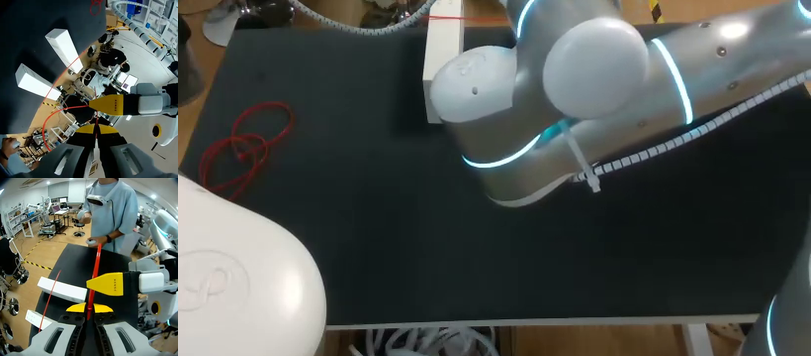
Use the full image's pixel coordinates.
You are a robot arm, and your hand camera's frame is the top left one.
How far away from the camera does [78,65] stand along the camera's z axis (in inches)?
17.46

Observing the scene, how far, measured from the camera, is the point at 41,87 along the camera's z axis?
0.310 metres

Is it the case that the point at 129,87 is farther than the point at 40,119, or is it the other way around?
the point at 129,87

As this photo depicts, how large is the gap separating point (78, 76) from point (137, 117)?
125.46 inches

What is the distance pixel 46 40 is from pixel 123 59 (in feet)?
4.892

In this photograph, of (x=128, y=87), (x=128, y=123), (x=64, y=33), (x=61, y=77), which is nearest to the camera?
(x=64, y=33)

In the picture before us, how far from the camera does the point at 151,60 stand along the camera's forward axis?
1.880 m

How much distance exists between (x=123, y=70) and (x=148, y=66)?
1.570 meters

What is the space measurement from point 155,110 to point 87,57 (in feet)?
6.935

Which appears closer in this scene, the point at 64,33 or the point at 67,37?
the point at 64,33

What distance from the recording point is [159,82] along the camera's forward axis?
87.99 inches

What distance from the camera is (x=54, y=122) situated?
254.8 centimetres

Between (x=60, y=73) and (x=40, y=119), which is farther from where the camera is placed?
(x=40, y=119)

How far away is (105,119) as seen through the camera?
79.77 inches

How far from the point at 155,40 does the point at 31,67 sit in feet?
6.080

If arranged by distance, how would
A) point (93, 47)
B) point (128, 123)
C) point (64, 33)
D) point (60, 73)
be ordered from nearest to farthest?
point (64, 33) → point (60, 73) → point (93, 47) → point (128, 123)

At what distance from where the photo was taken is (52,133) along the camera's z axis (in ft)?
9.331

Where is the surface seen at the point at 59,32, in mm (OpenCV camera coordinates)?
(-122, -221, 232)

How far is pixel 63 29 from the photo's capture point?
9.24 inches

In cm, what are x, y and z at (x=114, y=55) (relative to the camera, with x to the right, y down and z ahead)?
(50.0, -68.5, 142.1)

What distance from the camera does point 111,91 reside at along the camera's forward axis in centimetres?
133.4

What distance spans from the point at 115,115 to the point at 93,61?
2402mm

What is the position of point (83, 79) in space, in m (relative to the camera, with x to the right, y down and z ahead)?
(-0.114, -0.192, 1.526)
